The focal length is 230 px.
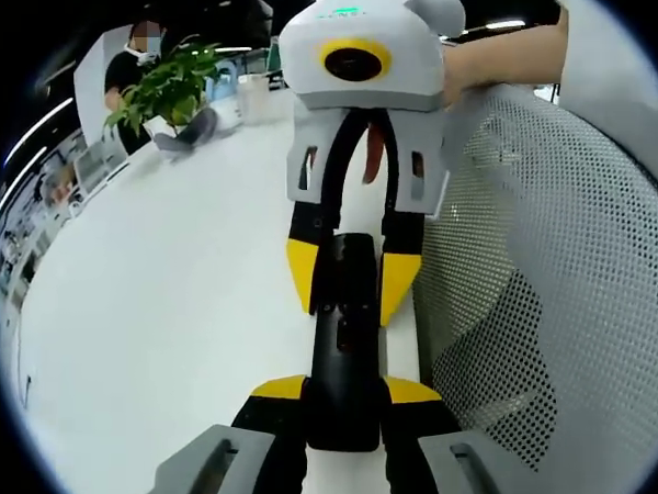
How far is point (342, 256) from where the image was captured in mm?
151

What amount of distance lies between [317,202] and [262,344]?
3.79 inches

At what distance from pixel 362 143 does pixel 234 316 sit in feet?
1.099

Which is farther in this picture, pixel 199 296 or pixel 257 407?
pixel 199 296

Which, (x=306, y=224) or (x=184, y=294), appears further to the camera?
(x=184, y=294)

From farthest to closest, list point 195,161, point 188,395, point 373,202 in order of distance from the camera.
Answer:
1. point 195,161
2. point 373,202
3. point 188,395

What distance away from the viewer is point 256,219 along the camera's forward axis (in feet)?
0.765

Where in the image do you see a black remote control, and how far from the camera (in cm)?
(342,352), 11.4 cm

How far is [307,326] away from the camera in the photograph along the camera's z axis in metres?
0.146

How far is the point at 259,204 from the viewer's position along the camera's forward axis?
0.252 m

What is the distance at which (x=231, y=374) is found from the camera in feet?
0.407

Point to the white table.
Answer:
(161,287)

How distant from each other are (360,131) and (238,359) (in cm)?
15.9

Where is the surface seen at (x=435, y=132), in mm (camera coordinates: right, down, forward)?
(51, -58, 96)

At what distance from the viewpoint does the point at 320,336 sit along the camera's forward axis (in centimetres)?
12.5

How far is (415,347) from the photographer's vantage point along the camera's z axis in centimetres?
12.6

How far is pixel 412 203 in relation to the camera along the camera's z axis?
10.7 centimetres

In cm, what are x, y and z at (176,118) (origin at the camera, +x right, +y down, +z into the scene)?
(-40.5, -34.1, 43.8)

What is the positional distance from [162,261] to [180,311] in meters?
0.080

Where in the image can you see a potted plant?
(167, 82)
